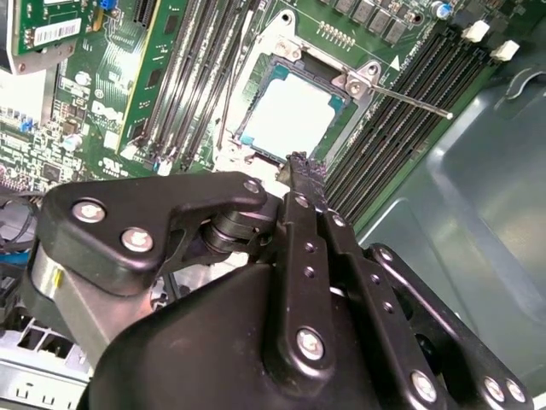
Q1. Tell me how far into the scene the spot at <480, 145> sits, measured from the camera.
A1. 7.3 in

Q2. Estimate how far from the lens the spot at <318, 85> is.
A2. 7.6 in

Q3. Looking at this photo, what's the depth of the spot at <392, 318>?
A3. 3.2 in

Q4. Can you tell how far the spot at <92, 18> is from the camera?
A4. 6.5 in

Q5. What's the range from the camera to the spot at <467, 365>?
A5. 3.3 in

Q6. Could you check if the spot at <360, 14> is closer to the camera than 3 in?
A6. no

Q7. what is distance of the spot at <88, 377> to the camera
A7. 9.5 in

